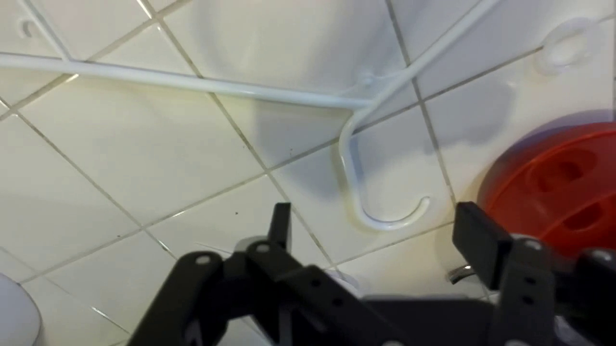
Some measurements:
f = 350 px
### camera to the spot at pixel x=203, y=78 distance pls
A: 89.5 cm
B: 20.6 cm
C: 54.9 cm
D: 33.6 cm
B

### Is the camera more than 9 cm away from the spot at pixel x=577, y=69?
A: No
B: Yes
B

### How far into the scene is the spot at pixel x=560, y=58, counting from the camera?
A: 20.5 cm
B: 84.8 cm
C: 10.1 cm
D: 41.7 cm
A

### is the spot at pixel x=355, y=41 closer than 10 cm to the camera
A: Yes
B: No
B

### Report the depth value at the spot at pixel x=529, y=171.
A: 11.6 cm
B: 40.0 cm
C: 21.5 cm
C

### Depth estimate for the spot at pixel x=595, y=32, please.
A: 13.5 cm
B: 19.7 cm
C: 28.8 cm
B

